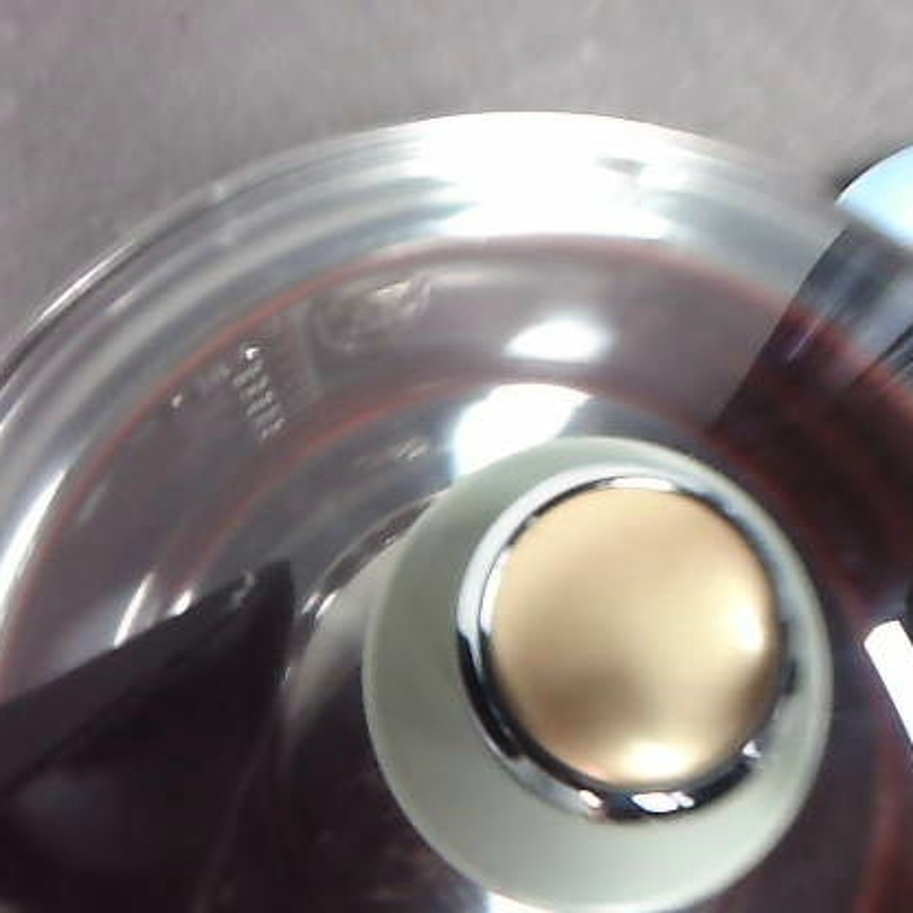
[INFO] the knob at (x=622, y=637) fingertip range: 0.3 in
